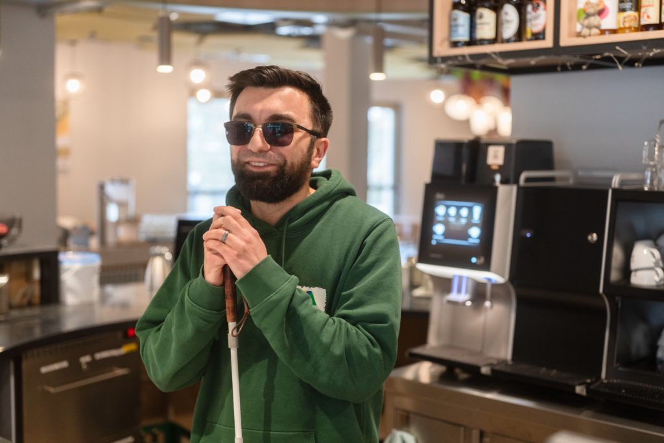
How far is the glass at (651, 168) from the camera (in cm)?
250.0
